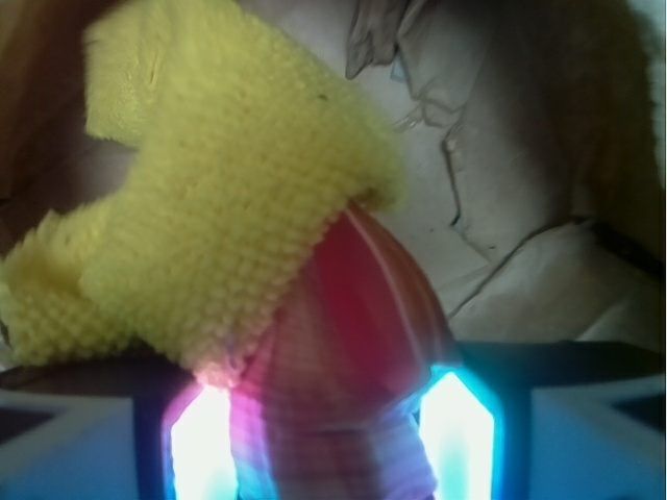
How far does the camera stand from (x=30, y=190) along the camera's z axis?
15.2cm

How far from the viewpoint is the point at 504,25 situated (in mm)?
144

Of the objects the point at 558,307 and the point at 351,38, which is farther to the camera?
the point at 558,307

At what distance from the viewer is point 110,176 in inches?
6.19

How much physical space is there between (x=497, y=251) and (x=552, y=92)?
0.081 meters

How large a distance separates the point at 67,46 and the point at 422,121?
0.495 ft

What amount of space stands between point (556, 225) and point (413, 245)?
0.077 meters

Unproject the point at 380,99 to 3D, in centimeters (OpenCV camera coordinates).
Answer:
(3.0, -7.2, 15.7)

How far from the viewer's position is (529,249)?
180 mm

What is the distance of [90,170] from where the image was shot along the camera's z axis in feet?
0.510

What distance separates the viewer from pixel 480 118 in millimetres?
160

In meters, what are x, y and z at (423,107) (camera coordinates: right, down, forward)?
(0.050, -0.069, 0.158)

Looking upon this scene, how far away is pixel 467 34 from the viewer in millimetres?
146

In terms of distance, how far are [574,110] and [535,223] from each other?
57 millimetres

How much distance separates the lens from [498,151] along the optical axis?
0.165 meters

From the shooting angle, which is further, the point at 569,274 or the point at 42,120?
the point at 569,274

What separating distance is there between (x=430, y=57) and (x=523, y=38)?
44 mm

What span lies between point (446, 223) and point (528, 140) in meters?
0.056

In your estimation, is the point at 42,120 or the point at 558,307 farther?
the point at 558,307

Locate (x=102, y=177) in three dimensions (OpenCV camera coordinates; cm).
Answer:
(-10.1, -3.7, 15.7)

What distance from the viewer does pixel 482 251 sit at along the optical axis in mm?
181
